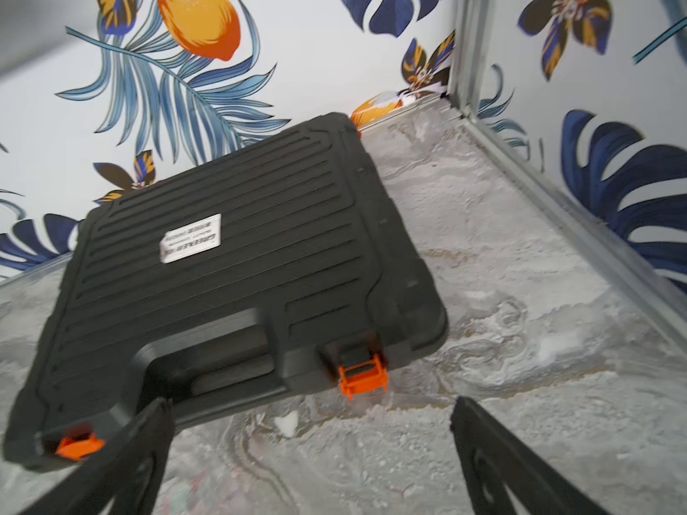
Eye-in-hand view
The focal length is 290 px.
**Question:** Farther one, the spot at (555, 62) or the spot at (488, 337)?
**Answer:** the spot at (555, 62)

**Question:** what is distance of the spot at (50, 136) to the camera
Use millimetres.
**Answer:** approx. 337 mm

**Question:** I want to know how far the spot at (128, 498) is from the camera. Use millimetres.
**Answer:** approx. 74 mm

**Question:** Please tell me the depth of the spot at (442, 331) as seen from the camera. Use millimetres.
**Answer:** approx. 219 mm

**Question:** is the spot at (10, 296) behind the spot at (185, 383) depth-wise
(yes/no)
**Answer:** yes

